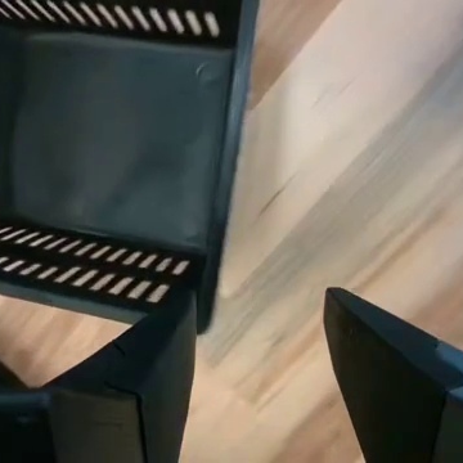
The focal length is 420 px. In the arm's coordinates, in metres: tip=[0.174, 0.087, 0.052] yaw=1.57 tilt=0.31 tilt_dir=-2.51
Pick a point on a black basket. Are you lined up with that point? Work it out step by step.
Black basket: at (37, 142)
Where the gripper would land: (276, 266)
Gap right in the picture ≈ -0.108 m
Gap up in the picture ≈ 0.054 m
Picture right, in the arm's axes = (cos(yaw), sin(yaw)) = (cos(1.57), sin(1.57)) = (0.001, 1.000)
Picture up, in the arm's axes = (-sin(yaw), cos(yaw)) = (-1.000, 0.001)
Move = gap right × picture right + gap up × picture up = -0.108 × (0.001, 1.000) + 0.054 × (-1.000, 0.001) = (-0.054, -0.108) m
Goal = tip + move = (0.174, 0.087) + (-0.054, -0.108) = (0.120, -0.021) m
Length of the move = √((-0.054)² + (-0.108)²) = 0.121 m
Lined up (within 0.02 m)? 0.121 ≥ 0.02, so no
